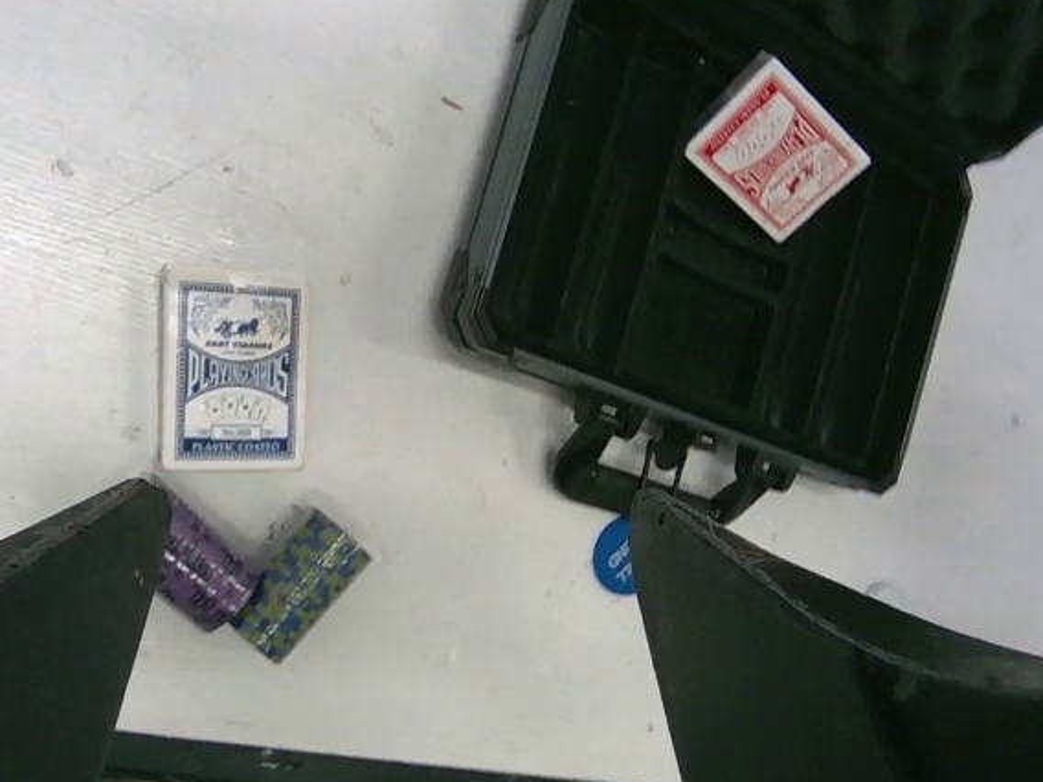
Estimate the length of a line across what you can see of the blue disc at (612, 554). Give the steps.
True size ≈ 4.3 cm
Edges: (609, 523), (616, 593)
Size in pixels = sqrt((616 - 609)^2 + (593 - 523)^2) = 70 px
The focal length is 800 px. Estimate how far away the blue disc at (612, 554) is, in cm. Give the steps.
Distance from the camera = focal length * true size / size in pixels = 800 * 4.3 / 70 = 49.1 cm
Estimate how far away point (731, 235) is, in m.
0.471
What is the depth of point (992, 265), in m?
0.598
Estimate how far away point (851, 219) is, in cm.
50.1
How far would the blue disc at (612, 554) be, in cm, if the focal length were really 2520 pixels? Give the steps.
Distance from the camera = focal length * true size / size in pixels = 2520 * 4.3 / 70 = 154.8 cm
